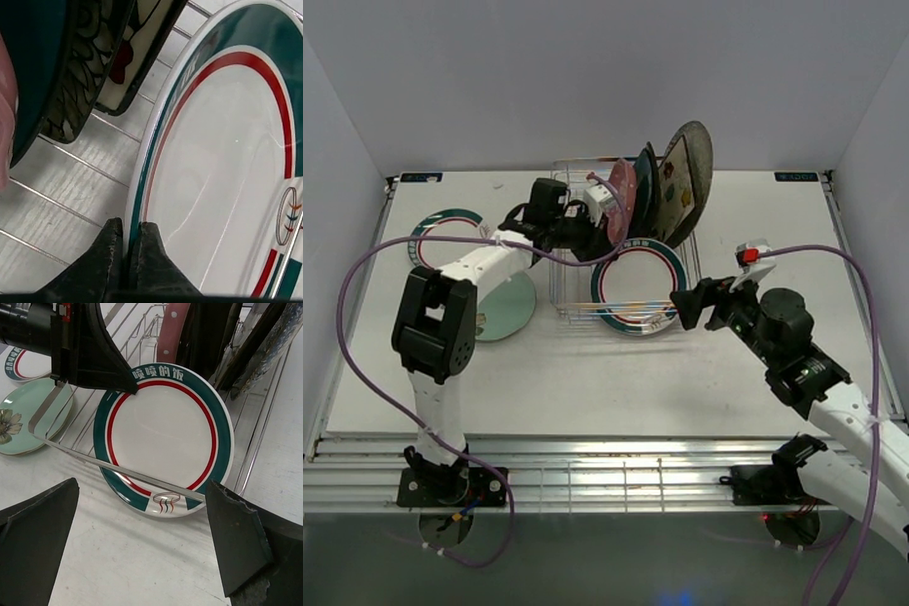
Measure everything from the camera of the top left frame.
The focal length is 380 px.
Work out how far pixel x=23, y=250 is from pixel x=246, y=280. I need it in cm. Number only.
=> 14.3
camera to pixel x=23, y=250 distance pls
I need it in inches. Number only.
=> 9.4
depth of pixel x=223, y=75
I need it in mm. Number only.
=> 191
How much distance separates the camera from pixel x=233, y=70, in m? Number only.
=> 0.194
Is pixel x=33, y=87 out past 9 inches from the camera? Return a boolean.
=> false
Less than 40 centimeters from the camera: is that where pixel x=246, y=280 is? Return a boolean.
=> true
